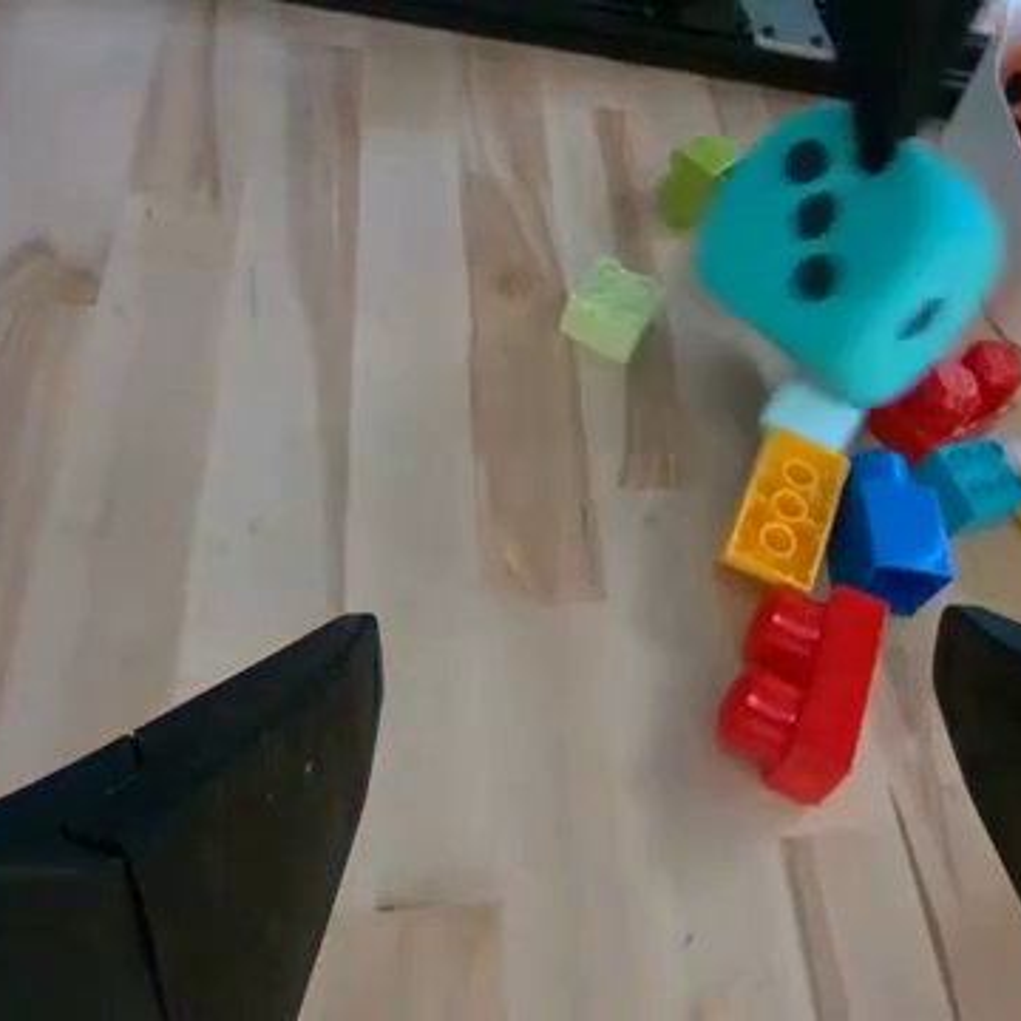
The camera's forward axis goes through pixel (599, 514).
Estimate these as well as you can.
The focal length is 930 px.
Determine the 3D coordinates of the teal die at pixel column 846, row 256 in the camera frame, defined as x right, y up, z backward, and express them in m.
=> 0.083, 0.084, -0.307
